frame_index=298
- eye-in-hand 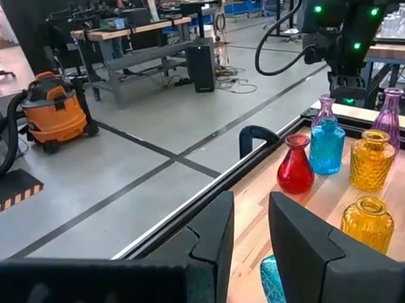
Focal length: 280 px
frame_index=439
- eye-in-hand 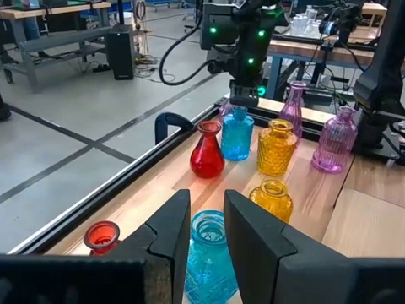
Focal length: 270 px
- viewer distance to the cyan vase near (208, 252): 0.3 m.
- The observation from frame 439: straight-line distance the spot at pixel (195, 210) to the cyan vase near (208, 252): 0.2 m.
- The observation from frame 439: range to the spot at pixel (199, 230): 0.3 m.
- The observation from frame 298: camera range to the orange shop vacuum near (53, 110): 2.6 m.
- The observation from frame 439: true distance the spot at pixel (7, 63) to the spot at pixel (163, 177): 3.6 m.
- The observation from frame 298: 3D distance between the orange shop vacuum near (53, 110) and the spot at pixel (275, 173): 2.5 m.
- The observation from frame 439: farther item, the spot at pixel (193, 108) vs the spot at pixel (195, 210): The spot at pixel (193, 108).
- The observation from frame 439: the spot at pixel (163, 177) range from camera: 0.5 m.
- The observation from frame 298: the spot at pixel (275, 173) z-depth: 0.6 m.
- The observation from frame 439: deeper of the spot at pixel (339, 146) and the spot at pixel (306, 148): The spot at pixel (306, 148).
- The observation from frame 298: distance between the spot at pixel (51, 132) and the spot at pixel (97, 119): 0.7 m.
